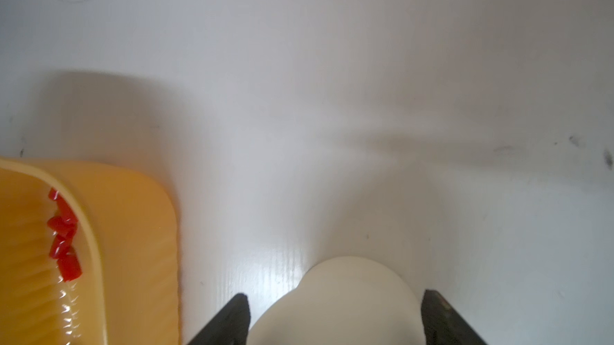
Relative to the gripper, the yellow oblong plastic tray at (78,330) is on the left.
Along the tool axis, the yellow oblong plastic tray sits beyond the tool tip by 82 mm.
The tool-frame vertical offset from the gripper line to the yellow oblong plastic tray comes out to 150 mm down.
